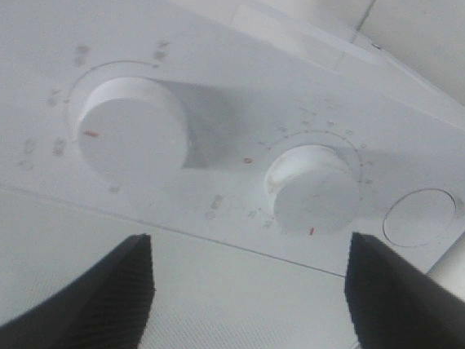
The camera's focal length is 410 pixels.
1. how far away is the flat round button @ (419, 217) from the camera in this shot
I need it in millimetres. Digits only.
189
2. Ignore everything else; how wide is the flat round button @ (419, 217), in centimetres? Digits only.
3.4
